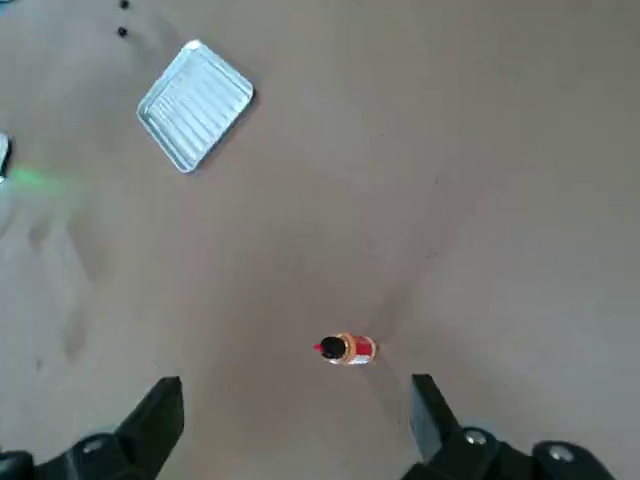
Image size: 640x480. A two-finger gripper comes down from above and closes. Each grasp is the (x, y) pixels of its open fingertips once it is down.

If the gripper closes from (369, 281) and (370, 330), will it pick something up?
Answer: No

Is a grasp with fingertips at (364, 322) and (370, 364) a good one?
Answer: No

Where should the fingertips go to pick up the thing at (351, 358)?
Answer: [[344, 374], [346, 323]]

